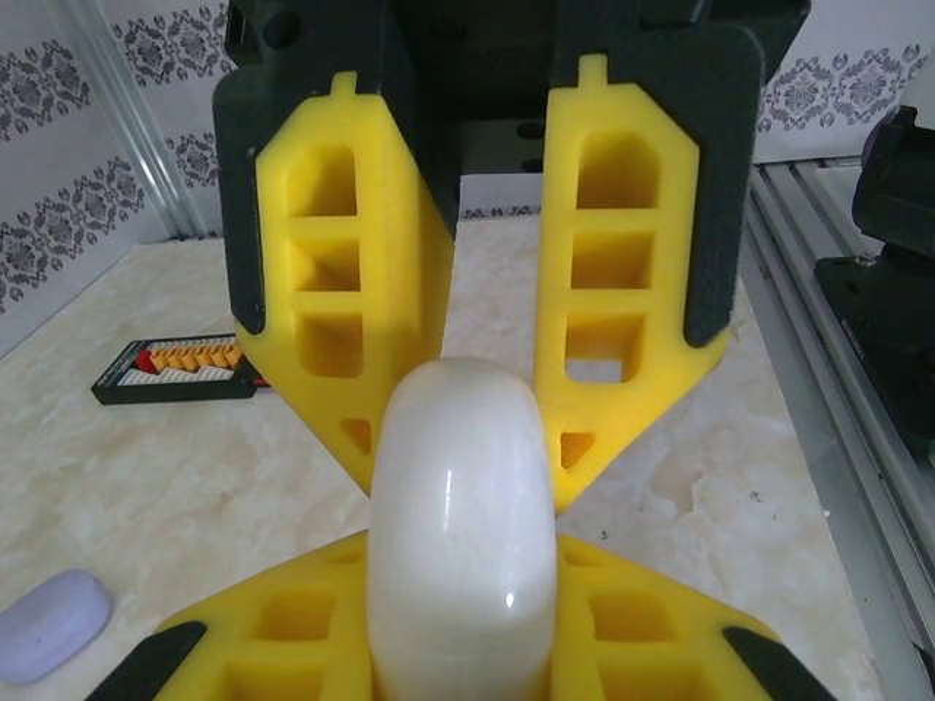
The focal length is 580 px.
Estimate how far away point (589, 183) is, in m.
0.083
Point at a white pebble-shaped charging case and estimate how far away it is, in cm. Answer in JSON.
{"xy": [462, 511], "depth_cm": 5.7}
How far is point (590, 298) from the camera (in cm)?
7.8
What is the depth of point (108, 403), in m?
0.482
